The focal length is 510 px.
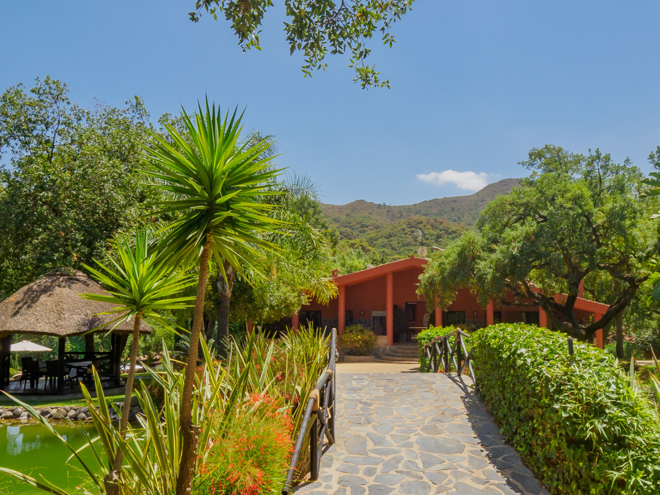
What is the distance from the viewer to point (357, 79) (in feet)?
19.5

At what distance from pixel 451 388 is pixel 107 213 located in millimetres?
12591

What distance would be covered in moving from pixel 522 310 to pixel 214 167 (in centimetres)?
2346

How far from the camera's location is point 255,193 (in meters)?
3.24

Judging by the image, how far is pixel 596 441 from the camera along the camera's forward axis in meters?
4.86

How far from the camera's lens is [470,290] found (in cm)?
2059

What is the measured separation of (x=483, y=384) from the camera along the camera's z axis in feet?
30.8

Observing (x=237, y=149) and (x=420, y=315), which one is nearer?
(x=237, y=149)

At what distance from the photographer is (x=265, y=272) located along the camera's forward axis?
10.7 ft

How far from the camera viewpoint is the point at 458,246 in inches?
797

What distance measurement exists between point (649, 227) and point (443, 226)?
2106 inches

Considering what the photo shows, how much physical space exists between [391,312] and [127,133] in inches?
523

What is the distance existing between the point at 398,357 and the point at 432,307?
2759mm

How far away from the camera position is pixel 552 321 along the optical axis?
21.2 m

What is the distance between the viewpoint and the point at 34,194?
57.4ft

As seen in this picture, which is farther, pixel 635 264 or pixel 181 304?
pixel 635 264

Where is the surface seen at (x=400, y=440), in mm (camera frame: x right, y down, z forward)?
(1114, 2952, 7576)

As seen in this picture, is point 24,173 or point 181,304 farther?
point 24,173

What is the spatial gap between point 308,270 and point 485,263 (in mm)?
6831

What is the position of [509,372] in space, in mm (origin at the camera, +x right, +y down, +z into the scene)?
(2727, 1893, 7389)

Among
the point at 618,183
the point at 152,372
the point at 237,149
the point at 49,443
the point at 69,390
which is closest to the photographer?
the point at 237,149

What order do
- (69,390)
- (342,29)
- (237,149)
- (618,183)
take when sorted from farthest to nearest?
(618,183) → (69,390) → (342,29) → (237,149)

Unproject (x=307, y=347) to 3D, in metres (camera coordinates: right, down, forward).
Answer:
(-0.32, 1.64, 8.18)
